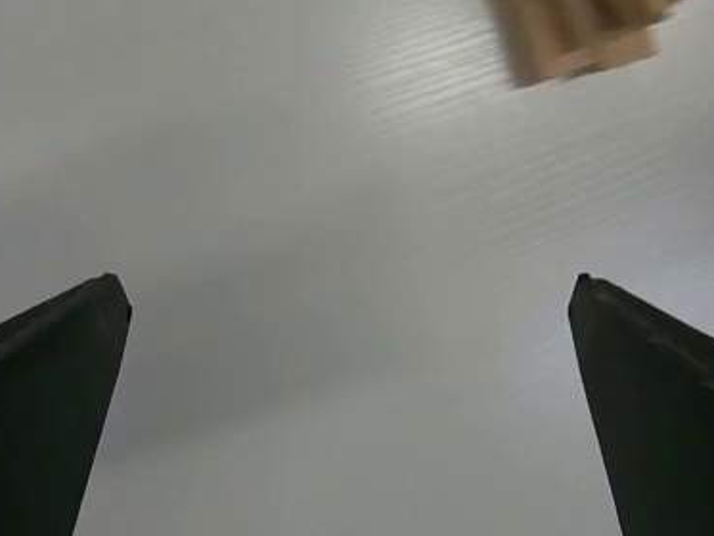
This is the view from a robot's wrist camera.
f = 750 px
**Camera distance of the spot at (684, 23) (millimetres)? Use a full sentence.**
The estimated depth of the spot at (684, 23) from the camera is 336 millimetres.

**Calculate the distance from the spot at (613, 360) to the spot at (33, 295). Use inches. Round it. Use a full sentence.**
The distance of the spot at (613, 360) from the spot at (33, 295) is about 11 inches.

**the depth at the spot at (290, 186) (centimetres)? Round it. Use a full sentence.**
The spot at (290, 186) has a depth from the camera of 34 centimetres.

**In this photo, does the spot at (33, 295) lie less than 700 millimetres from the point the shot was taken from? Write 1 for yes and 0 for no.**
1

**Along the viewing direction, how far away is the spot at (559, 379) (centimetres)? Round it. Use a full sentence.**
The spot at (559, 379) is at a depth of 37 centimetres.

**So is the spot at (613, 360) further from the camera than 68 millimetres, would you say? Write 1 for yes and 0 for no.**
1

